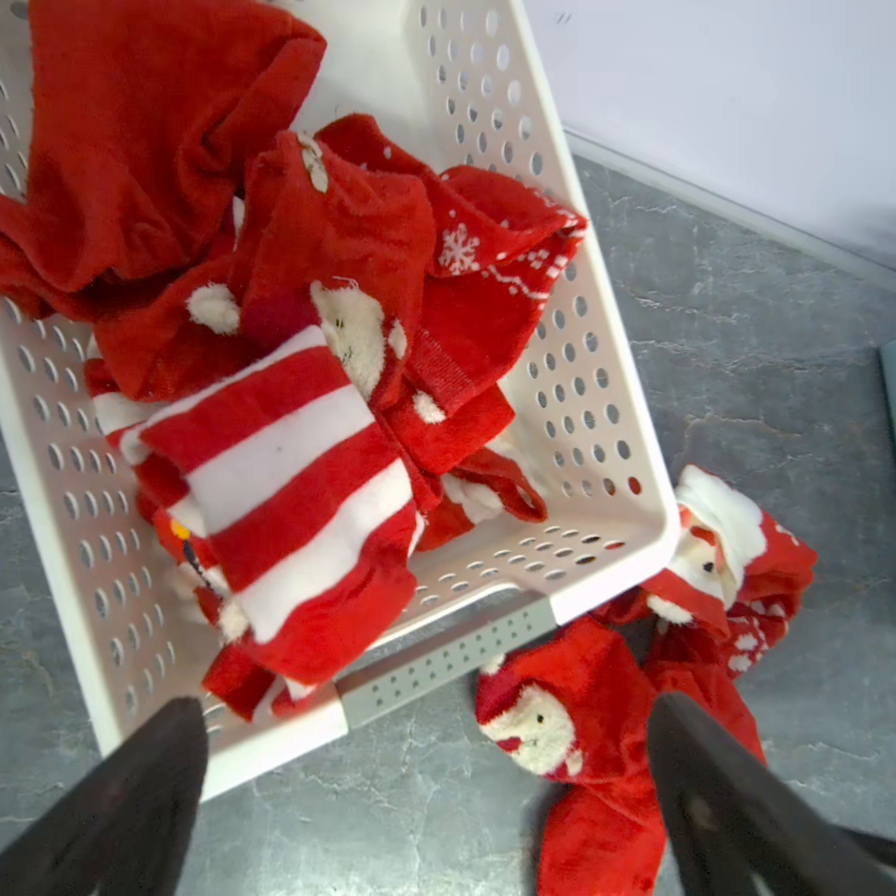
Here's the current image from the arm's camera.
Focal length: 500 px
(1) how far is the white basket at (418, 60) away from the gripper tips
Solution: About 11.6 in.
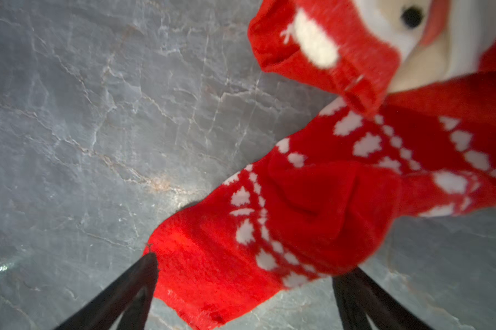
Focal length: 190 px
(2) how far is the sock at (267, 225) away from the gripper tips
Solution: About 0.9 in.
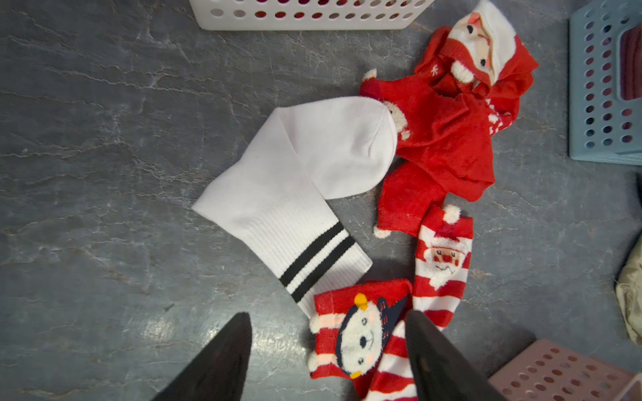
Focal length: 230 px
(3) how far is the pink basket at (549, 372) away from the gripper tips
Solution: About 12.8 in.
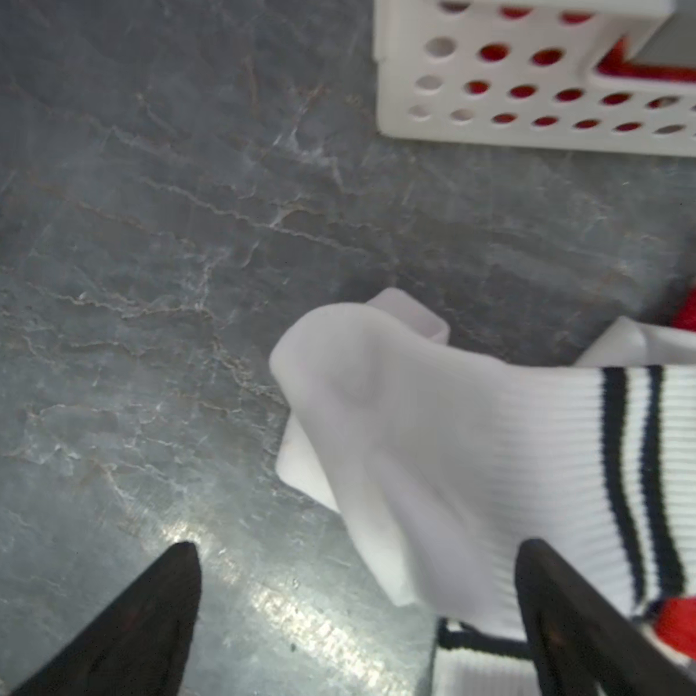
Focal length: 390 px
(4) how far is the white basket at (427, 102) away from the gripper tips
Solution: About 5.3 in.
